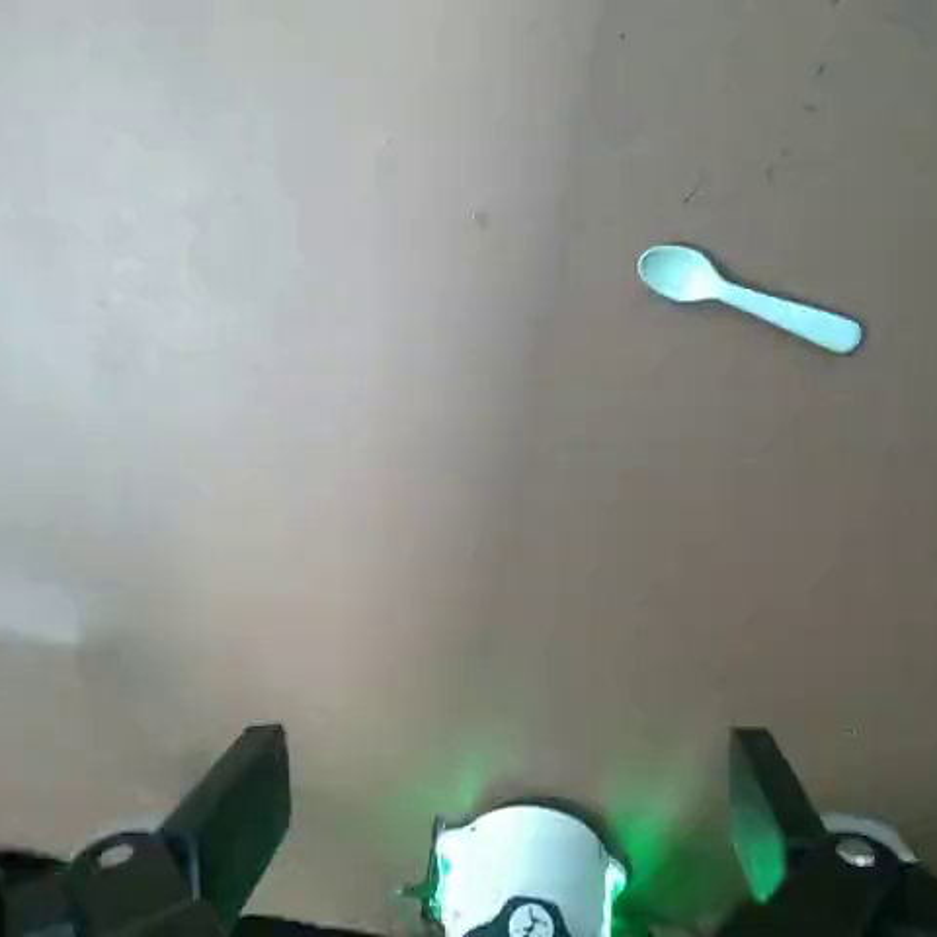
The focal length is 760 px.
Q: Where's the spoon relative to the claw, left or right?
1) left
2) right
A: 2)
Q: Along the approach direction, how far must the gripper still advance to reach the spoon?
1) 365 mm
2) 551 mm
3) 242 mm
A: 1)
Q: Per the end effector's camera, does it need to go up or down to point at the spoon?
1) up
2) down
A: 1)
